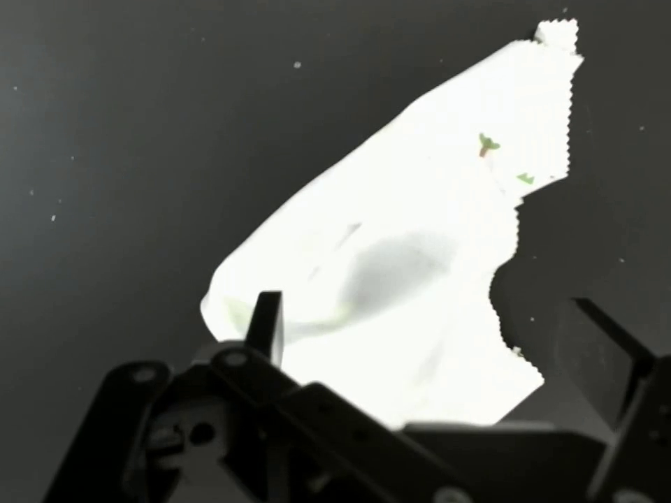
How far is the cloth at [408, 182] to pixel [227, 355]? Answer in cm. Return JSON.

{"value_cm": 12.3}

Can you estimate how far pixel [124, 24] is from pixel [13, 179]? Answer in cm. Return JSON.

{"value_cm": 8.0}

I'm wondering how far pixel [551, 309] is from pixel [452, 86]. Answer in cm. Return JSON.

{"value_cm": 11.2}

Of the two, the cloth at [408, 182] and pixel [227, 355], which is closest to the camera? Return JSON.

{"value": "pixel [227, 355]"}

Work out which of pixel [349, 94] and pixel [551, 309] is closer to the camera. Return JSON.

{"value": "pixel [349, 94]"}

